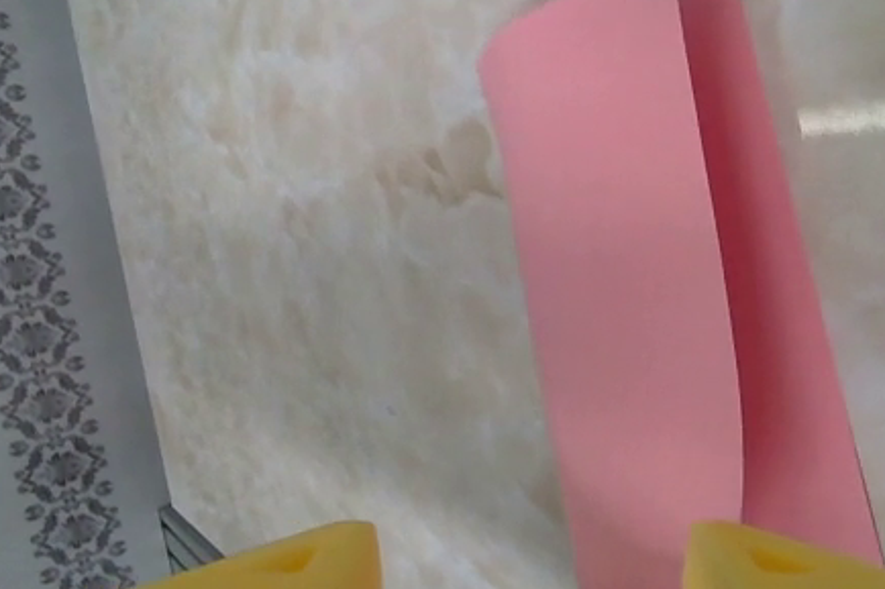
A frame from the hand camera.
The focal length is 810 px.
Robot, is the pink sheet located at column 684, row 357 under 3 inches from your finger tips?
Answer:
No
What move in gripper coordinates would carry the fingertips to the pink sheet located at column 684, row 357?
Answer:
Right 1.5 inches, down 1.6 inches and forward 4.1 inches
